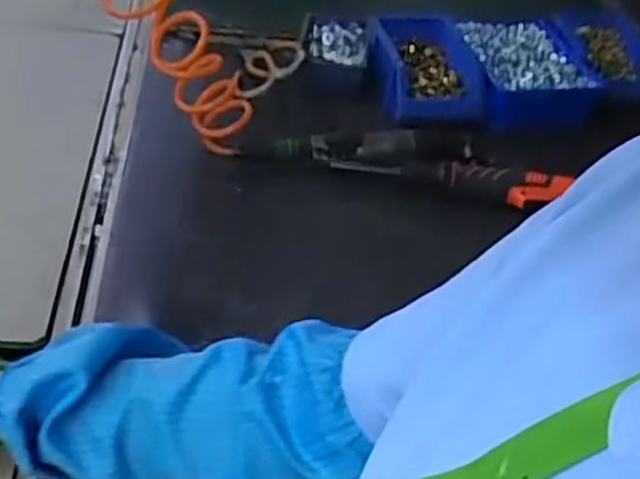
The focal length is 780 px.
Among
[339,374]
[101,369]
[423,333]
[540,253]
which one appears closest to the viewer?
[540,253]

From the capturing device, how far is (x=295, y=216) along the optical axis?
0.84m

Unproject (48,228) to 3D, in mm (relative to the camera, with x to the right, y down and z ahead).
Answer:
(-271, -12, 772)

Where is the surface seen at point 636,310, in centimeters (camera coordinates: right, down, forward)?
(10.8, 2.4, 27.2)

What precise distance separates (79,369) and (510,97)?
2.288 feet

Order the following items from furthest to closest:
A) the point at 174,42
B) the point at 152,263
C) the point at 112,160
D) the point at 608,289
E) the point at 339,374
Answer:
1. the point at 174,42
2. the point at 112,160
3. the point at 152,263
4. the point at 339,374
5. the point at 608,289

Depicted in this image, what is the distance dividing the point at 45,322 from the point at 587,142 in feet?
2.24

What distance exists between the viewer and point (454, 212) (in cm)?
86.1

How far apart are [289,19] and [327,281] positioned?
1.899 feet

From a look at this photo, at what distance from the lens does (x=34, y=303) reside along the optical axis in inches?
27.88

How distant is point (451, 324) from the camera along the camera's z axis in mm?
352

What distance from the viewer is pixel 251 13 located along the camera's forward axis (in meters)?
1.20

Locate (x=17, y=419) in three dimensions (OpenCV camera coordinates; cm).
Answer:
(-18.0, 10.8, 45.7)

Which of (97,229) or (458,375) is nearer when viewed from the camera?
(458,375)

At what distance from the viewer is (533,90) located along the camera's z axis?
3.237 ft

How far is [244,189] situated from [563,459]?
63.6 cm

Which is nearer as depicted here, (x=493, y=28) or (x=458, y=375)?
(x=458, y=375)

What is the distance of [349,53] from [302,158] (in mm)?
214

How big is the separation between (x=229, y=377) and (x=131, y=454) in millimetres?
77

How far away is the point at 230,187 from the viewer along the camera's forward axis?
0.86m

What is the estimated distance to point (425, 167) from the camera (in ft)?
2.90

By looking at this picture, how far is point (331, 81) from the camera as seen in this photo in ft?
3.26
